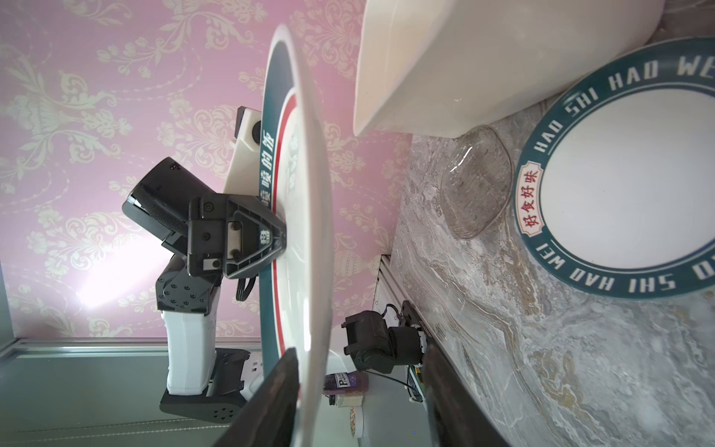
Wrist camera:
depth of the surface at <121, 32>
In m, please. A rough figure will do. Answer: 0.53 metres.
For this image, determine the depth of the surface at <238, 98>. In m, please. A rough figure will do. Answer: 0.60 metres.
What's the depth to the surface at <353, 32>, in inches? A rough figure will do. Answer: 24 inches.
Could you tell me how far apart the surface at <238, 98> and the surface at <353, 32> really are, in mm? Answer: 317 millimetres.
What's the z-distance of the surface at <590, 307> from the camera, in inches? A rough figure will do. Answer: 9 inches.
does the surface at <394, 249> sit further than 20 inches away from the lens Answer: Yes.
